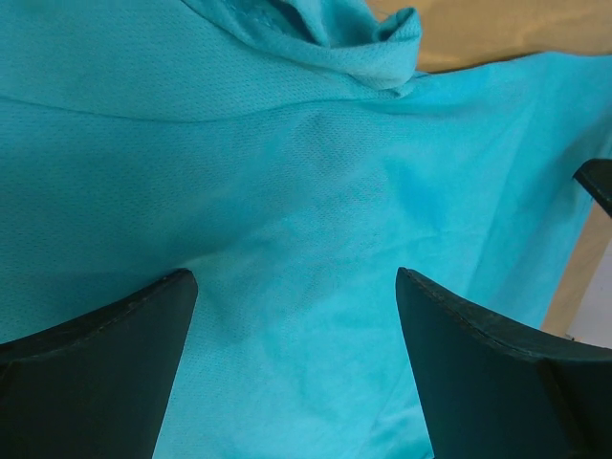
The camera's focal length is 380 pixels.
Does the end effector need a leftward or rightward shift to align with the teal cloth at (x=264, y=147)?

Left, I think.

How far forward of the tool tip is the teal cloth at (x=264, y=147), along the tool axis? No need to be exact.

0.03 m.

